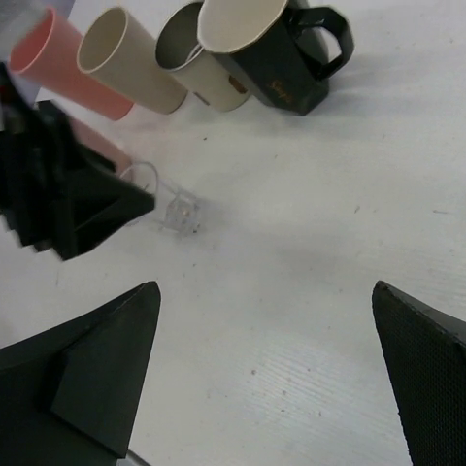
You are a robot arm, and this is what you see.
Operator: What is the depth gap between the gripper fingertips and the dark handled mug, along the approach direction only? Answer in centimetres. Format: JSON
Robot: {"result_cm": 19.2}
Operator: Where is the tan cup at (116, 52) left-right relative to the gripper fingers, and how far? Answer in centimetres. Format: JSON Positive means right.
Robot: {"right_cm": -14.6}
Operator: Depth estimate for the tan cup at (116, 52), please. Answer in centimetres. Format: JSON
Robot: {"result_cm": 36.8}
